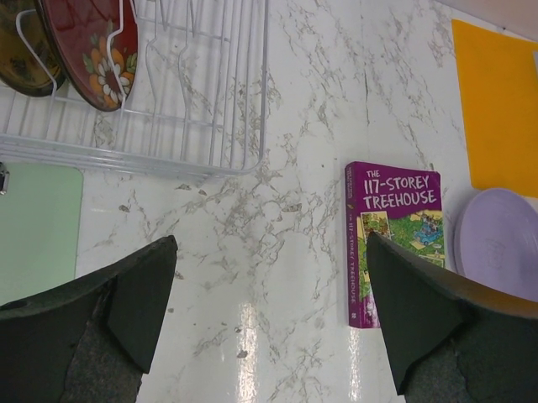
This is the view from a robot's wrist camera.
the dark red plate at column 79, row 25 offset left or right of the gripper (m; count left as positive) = +0.156
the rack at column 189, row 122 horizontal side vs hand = left
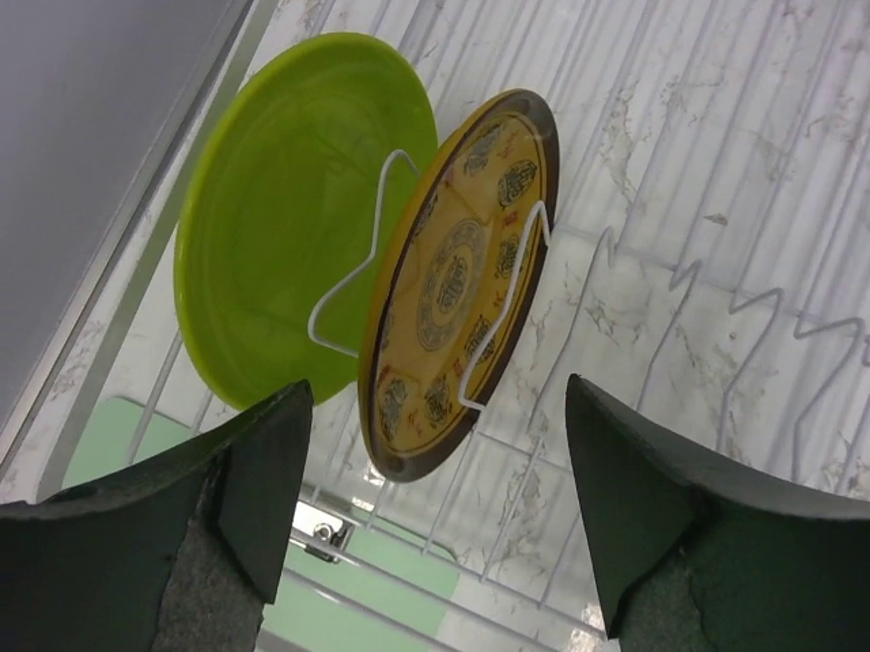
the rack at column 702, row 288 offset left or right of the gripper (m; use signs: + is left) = -0.136
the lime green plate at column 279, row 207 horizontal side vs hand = left
